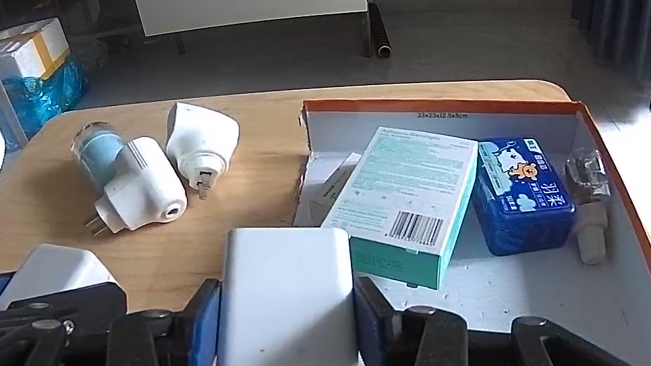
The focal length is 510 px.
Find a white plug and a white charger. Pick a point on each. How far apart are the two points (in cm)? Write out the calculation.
White plug: at (204, 139), depth: about 38.4 cm
White charger: at (286, 344), depth: about 11.4 cm
Gap across the image: about 8.9 cm
Depth gap = 38.4 - 11.4 = 27.0 cm
Straight-line distance = sqrt(gap across the image^2 + depth gap^2) = sqrt(8.9^2 + 27.0^2) = 28.4 cm
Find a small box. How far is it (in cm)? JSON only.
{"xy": [402, 203], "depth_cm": 27.0}
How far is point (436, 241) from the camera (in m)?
0.244
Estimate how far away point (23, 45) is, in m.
1.178
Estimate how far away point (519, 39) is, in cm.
134.4
